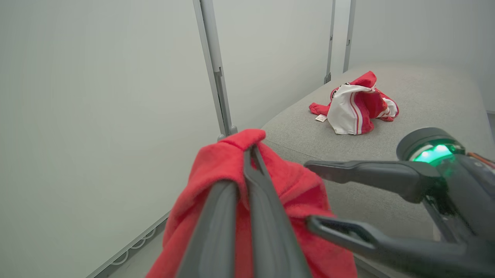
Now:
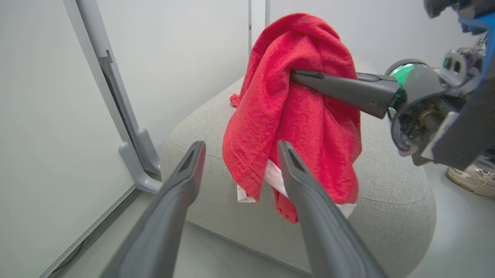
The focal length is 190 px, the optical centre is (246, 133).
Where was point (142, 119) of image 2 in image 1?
[234, 118]
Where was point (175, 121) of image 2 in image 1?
[257, 122]
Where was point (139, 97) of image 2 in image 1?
[235, 101]
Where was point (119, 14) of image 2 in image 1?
[229, 40]
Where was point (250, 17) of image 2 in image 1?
[332, 28]
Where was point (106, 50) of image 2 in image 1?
[219, 67]
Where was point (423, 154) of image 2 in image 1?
moved
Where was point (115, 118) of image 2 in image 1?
[218, 116]
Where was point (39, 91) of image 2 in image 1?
[181, 94]
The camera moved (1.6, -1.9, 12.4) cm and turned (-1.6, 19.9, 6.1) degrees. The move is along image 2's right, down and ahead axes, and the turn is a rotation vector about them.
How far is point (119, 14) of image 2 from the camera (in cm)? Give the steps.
Match in image 1: (229, 40)
Lens distortion: too large to triangulate
Depth by eye ≈ 50.4 cm
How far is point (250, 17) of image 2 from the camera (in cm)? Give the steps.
Match in image 1: (332, 28)
Lens distortion: small
Without the rotation = (332, 28) rotated by (1.6, -19.9, -6.1) degrees = (251, 25)
Disparity in y = 25 − 17 = 8 px, too small to triangulate
Depth by eye ≈ 133.3 cm
